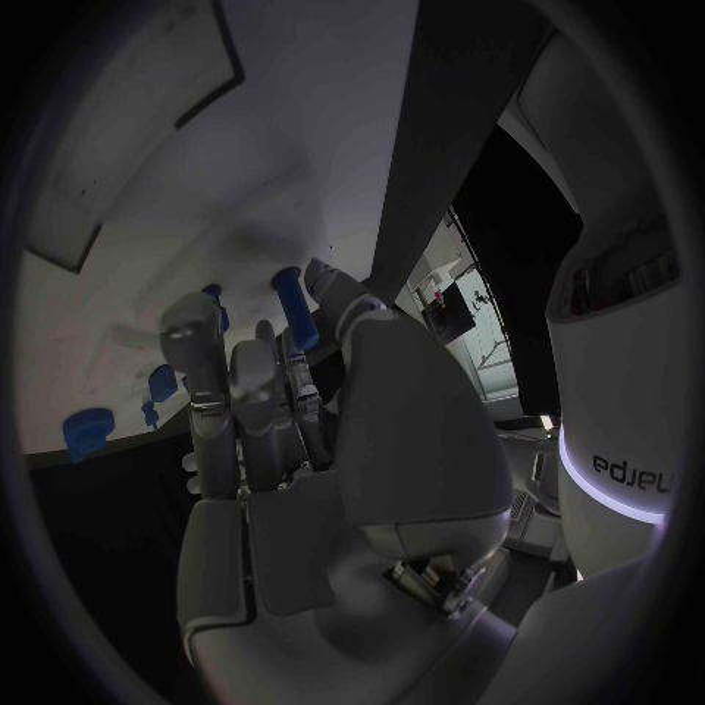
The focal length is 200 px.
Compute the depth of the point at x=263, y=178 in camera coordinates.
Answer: 63 mm
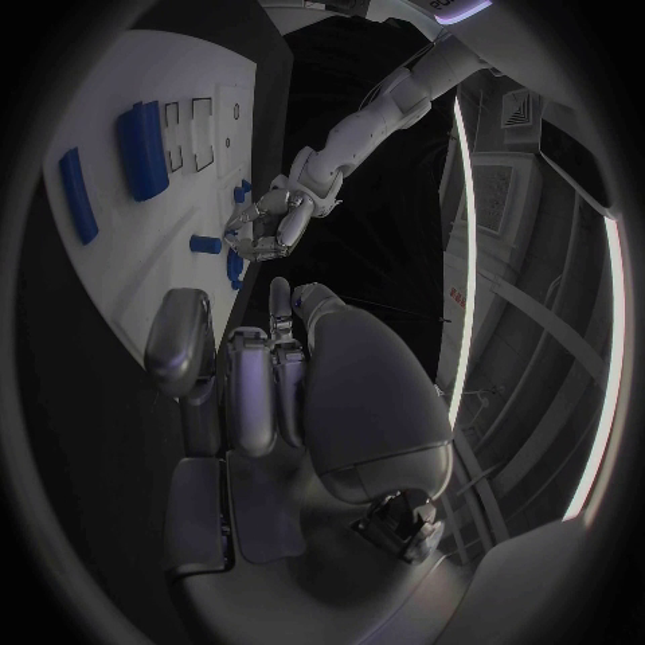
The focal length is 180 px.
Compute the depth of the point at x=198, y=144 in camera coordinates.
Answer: 129 mm
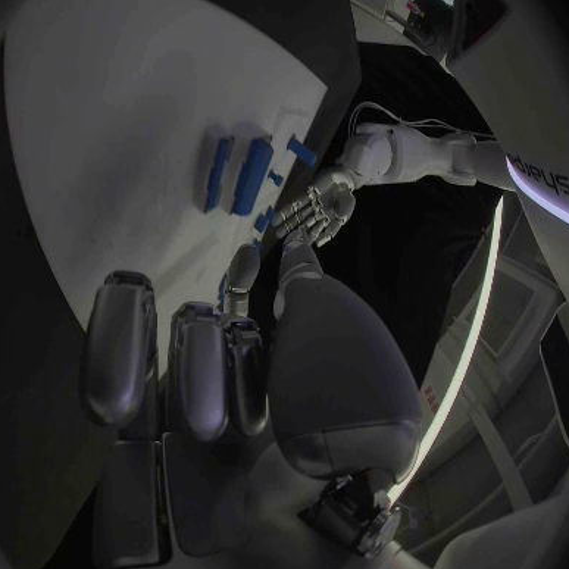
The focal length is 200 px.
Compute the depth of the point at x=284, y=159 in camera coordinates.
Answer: 304 mm
